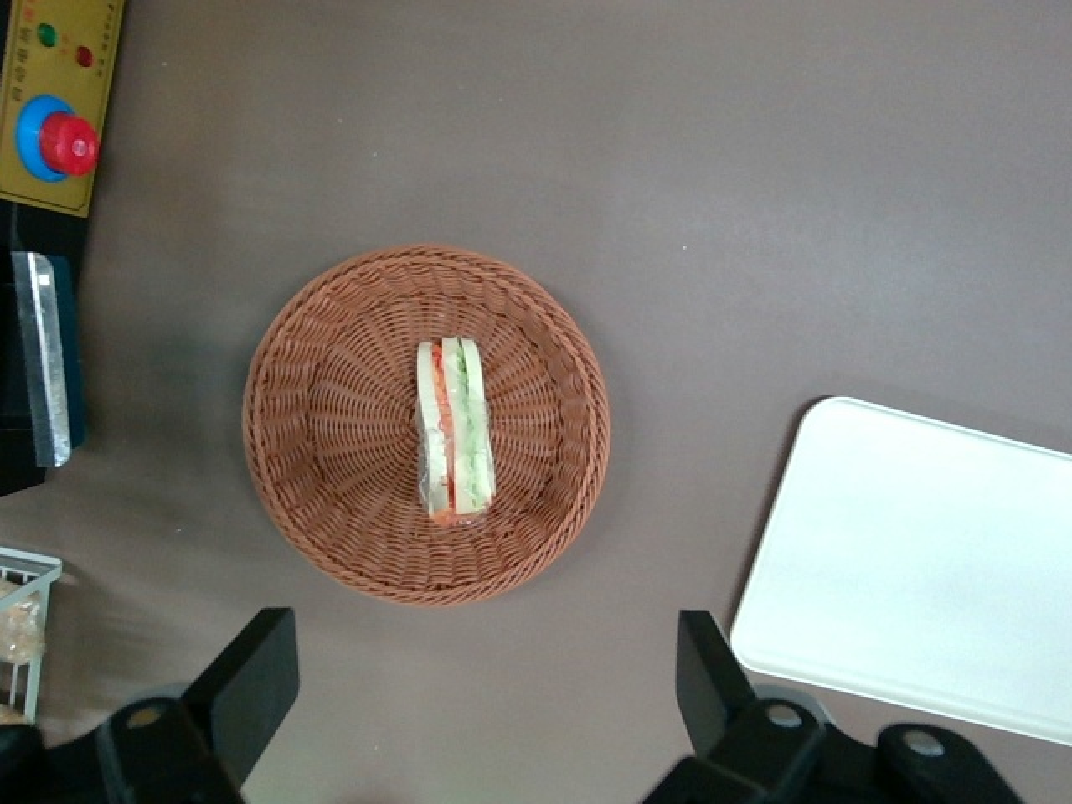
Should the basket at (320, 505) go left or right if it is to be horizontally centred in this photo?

right

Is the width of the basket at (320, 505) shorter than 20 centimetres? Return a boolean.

false

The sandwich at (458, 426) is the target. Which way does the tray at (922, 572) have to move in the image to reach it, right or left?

left

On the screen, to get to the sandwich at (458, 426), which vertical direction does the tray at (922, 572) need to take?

up

